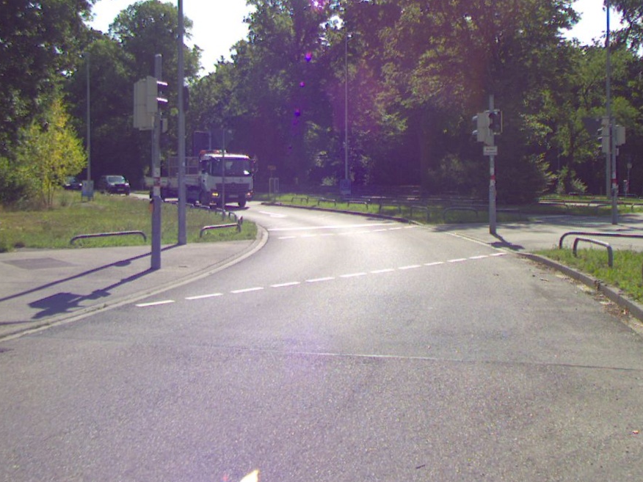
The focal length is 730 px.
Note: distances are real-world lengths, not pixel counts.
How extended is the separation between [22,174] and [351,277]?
2532cm

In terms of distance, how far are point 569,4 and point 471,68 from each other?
6222 mm

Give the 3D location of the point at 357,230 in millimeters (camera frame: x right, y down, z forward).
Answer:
(979, -300, 20433)

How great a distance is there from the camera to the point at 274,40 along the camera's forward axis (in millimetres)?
68566

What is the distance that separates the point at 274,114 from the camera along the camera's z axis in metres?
67.2

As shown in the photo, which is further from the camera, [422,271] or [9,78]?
[9,78]

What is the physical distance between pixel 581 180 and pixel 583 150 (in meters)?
2.61

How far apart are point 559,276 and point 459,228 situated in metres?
9.37

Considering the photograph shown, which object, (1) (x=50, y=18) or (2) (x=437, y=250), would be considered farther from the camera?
(1) (x=50, y=18)

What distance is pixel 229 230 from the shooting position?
19.0 metres

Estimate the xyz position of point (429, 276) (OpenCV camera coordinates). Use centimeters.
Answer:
(160, 50, 1107)

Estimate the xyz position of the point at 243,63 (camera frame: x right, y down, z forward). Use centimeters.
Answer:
(-827, -1808, 7541)

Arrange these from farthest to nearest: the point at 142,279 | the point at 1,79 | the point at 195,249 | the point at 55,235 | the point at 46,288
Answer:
the point at 1,79 > the point at 55,235 > the point at 195,249 > the point at 142,279 > the point at 46,288

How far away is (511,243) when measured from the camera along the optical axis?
1616 centimetres

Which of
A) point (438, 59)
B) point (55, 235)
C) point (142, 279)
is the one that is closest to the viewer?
point (142, 279)

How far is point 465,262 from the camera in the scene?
13008 mm

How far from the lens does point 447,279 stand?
1088 cm

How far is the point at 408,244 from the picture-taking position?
16322 millimetres

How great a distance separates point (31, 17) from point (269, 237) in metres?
7.78

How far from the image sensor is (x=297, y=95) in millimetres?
62955

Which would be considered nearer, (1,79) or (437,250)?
(437,250)

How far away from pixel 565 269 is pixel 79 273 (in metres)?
7.60

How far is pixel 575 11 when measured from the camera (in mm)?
38709
